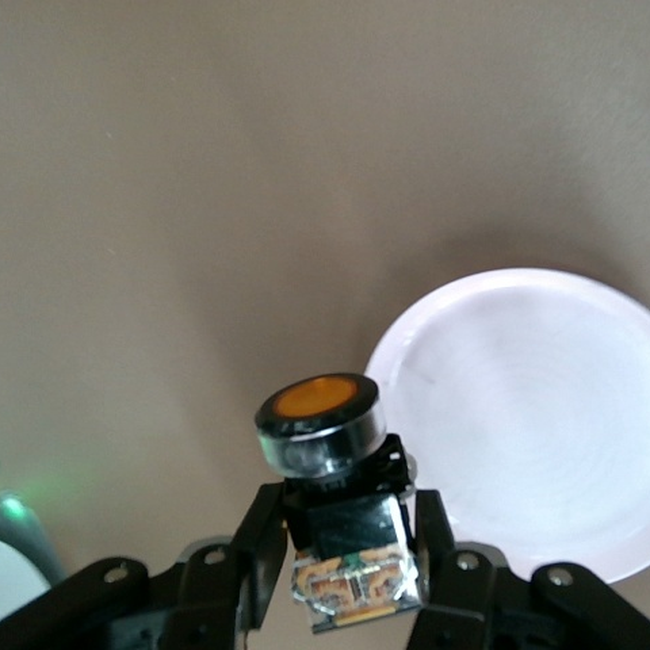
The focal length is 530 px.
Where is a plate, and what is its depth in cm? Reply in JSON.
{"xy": [546, 402], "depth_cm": 28.7}
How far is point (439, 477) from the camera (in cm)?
31.7
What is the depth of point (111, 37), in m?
0.331
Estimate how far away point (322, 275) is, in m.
0.319
